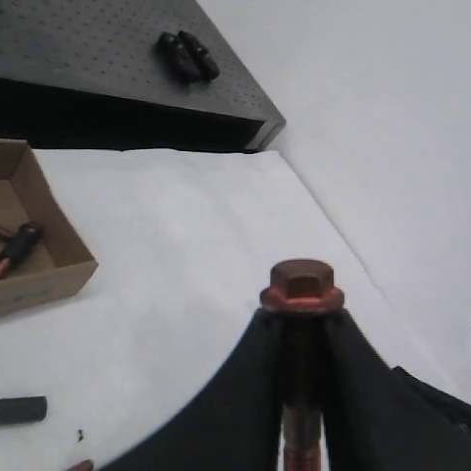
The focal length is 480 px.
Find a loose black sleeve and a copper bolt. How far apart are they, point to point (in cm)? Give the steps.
Loose black sleeve: at (17, 409), depth ≈ 34.3 cm
Copper bolt: at (302, 289), depth ≈ 10.5 cm
Gap across the image ≈ 23.1 cm
Depth gap = 34.3 - 10.5 = 23.8 cm
Straight-line distance = √(gap across the image² + depth gap²) = √(23.1² + 23.8²) = 33.2 cm
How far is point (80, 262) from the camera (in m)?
0.43
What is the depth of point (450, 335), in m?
0.79
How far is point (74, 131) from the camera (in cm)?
60.3
